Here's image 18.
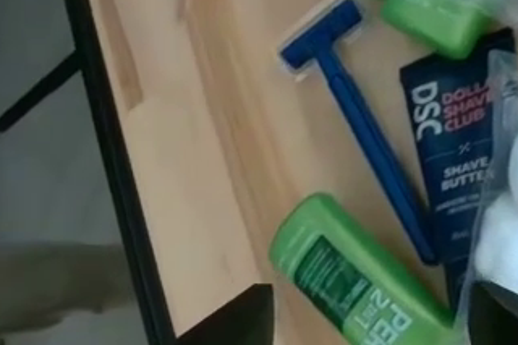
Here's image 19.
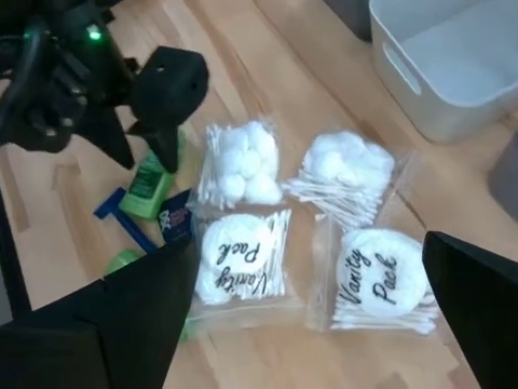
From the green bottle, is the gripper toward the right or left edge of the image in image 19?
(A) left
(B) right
B
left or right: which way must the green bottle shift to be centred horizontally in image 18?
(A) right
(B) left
B
